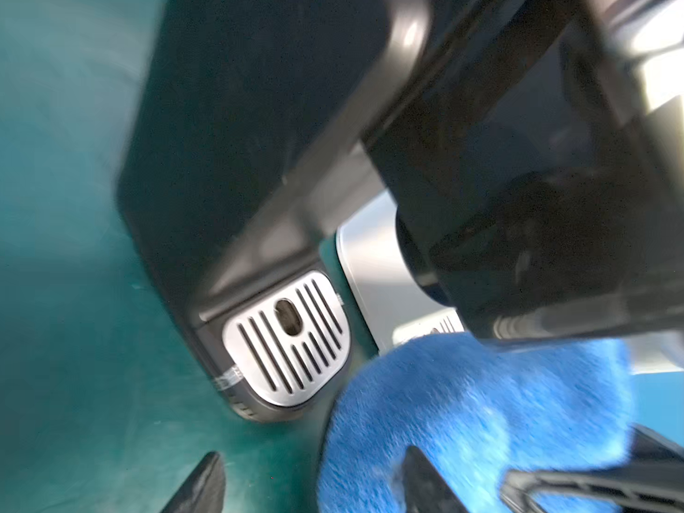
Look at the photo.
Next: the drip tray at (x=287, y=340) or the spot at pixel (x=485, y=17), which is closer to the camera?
spot at pixel (x=485, y=17)
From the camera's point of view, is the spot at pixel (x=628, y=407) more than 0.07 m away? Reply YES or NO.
YES
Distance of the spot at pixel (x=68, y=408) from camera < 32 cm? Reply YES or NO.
YES
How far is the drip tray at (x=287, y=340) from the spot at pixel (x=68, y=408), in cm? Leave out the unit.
11.8
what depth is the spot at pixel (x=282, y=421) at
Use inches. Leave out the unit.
7.8
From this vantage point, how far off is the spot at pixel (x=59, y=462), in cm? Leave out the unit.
13.0
